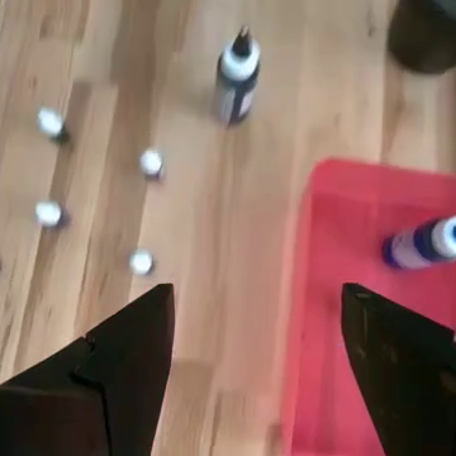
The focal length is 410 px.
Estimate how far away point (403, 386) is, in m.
0.076
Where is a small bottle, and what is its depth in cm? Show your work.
Location: (442, 240)
Edge pixels: (431, 220), (441, 261)
Span in the image = sqrt((441 - 431)^2 + (261 - 220)^2) = 42 px
Physical span: about 3.2 cm
Depth = focal length * physical span / span in the image = 410 * 3.2 / 42 = 31.2 cm
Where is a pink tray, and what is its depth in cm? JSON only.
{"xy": [366, 200], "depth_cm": 39.7}
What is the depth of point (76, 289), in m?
0.363
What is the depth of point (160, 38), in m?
0.413
